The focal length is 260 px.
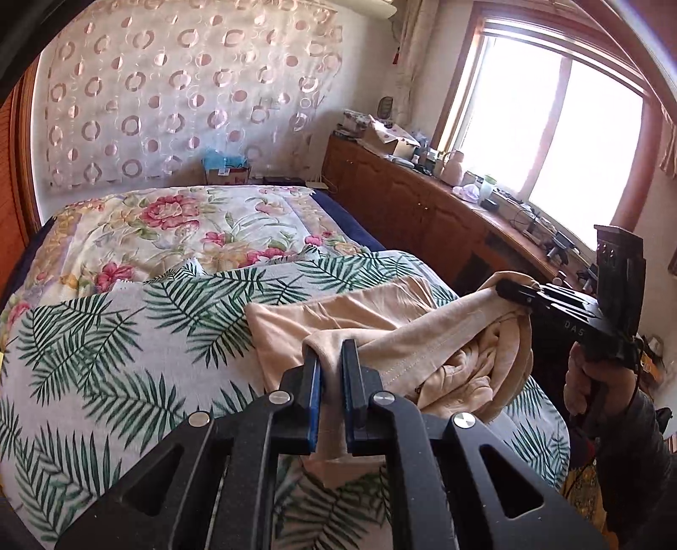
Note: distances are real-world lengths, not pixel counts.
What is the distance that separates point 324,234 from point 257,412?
975mm

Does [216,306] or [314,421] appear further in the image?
[216,306]

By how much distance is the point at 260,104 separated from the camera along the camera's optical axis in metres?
1.473

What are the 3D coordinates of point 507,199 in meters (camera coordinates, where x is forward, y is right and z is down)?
(1.252, 1.051, -0.517)

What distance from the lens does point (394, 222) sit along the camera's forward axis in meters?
1.585

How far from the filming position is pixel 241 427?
62 millimetres

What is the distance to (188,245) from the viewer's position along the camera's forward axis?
2.392 feet

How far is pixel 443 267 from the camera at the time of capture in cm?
135.3

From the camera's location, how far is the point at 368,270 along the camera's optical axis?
38.9cm

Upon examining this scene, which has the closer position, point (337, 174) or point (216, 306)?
point (216, 306)

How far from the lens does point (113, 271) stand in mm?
542

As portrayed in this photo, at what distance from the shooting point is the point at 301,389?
85 millimetres

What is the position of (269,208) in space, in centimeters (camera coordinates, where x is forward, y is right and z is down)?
(108.4, -27.1, -33.4)

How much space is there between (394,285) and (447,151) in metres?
1.783

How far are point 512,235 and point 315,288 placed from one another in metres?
1.162

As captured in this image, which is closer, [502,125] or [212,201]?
[212,201]

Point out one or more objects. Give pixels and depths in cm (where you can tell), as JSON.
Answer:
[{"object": "beige garment", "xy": [423, 334], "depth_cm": 15.5}, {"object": "wooden cabinet", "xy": [423, 212], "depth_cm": 138.7}, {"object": "palm-leaf cloth", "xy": [106, 360]}, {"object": "floral quilt", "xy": [191, 224], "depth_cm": 83.1}]

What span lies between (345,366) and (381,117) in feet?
7.788
